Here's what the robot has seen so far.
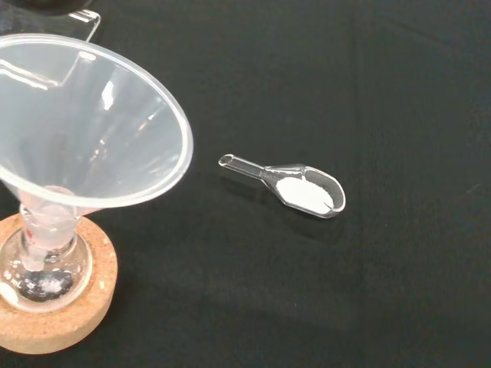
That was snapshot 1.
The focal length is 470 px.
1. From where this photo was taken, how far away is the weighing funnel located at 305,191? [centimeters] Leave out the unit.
39
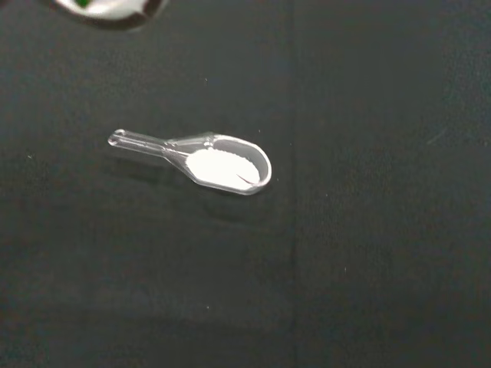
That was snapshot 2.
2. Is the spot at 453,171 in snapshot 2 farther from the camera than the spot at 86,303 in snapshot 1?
Yes
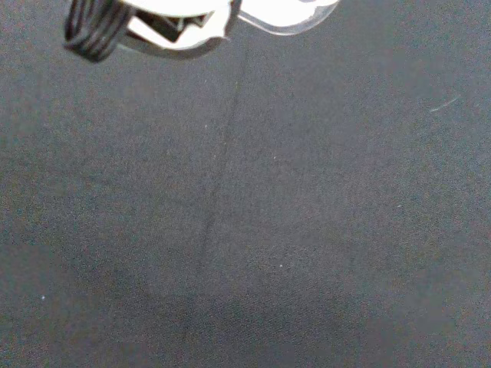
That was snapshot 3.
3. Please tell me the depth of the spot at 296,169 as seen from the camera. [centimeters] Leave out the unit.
24
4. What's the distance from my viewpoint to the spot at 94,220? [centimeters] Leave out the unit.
20
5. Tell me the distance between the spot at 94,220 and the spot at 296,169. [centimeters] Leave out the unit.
10
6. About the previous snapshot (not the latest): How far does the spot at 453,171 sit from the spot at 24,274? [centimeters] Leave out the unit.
32
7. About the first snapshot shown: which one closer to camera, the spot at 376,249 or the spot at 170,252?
spot at 170,252
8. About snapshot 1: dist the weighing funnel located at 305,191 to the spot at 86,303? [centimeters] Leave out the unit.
20
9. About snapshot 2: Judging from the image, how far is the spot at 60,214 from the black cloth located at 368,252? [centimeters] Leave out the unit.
20
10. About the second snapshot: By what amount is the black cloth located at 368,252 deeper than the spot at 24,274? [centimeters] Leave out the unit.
6
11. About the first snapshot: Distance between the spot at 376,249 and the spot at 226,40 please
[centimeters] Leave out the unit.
25
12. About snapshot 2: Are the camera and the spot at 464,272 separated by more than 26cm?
Yes
